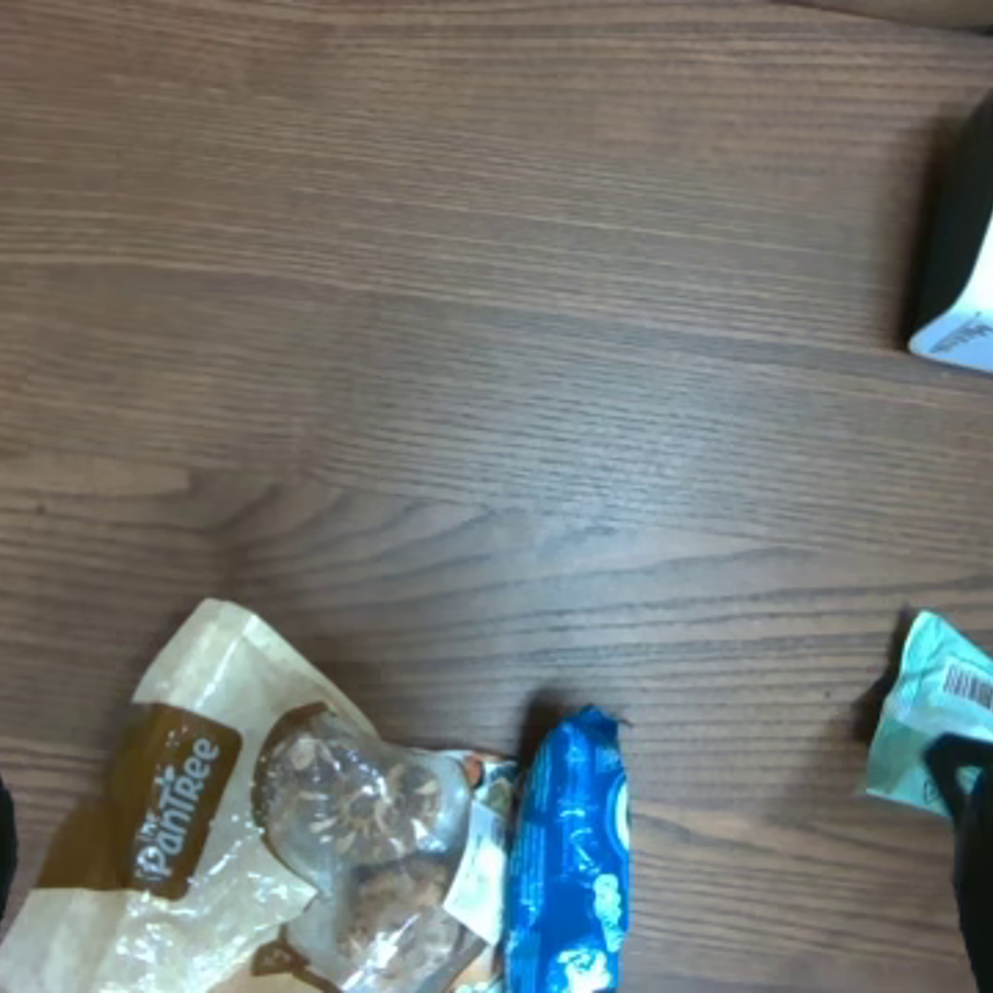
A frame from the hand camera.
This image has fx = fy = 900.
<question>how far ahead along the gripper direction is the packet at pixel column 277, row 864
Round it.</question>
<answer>approx. 18 centimetres</answer>
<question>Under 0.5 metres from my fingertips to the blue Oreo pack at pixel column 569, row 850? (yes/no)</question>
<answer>yes</answer>
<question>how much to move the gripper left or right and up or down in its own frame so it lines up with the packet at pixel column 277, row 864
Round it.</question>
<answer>8 centimetres left; 21 centimetres down</answer>
